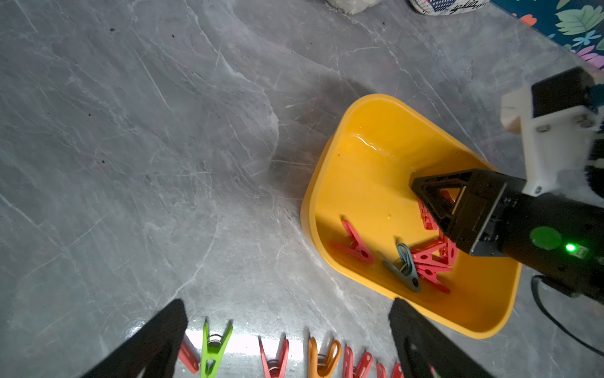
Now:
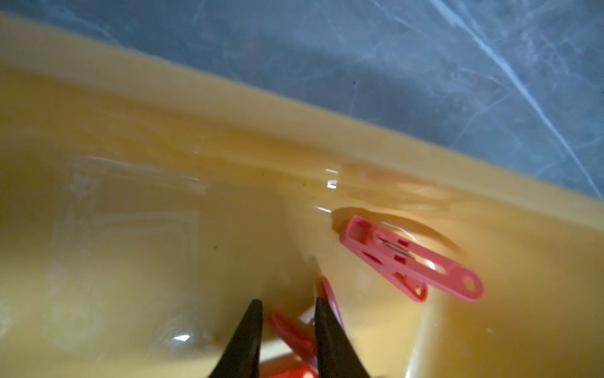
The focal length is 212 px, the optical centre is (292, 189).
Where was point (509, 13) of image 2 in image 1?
[485, 138]
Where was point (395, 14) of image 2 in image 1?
[451, 129]
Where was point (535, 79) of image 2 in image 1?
[494, 162]
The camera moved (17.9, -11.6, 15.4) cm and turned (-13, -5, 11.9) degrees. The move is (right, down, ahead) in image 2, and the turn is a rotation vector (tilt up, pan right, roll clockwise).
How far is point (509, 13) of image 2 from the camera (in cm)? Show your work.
Match in image 1: (485, 138)
Lens distortion: small, but non-square pixels can throw off triangulation
Estimated depth ≈ 11.4 cm
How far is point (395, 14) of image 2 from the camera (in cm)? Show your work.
Match in image 1: (451, 129)
Lens distortion: small, but non-square pixels can throw off triangulation
Estimated depth ≈ 10.3 cm
